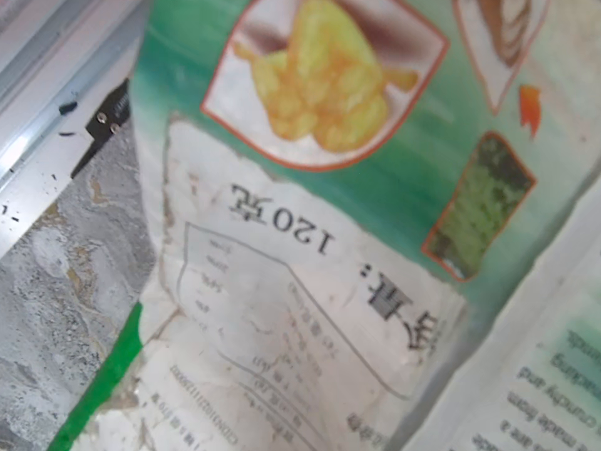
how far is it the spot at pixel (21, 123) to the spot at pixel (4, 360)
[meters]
0.085
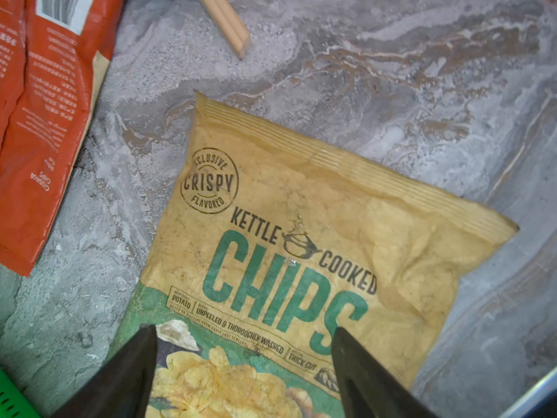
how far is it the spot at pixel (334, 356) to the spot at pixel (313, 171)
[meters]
0.106
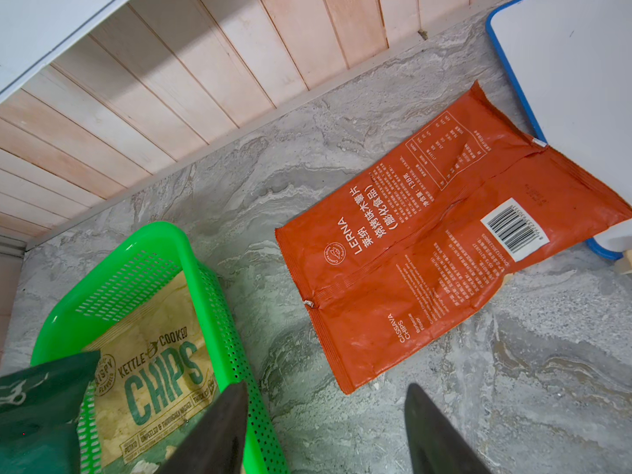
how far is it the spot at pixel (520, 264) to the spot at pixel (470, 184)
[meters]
0.085
